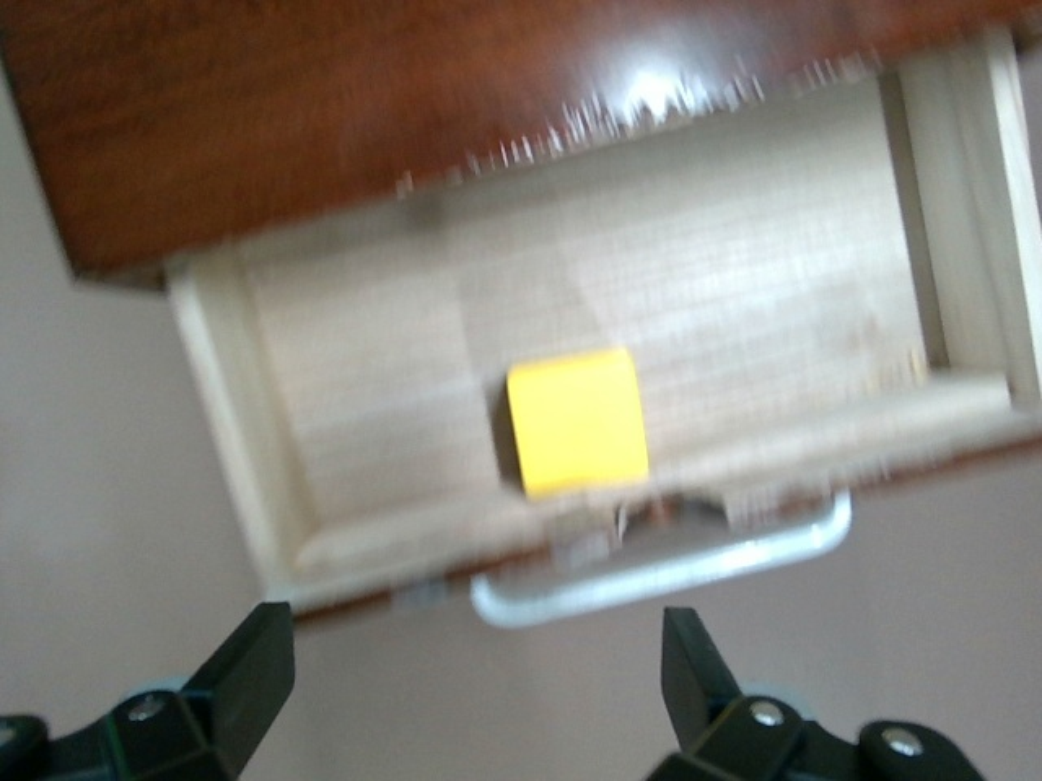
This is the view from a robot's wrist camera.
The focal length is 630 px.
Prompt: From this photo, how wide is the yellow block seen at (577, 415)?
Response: 0.051 m

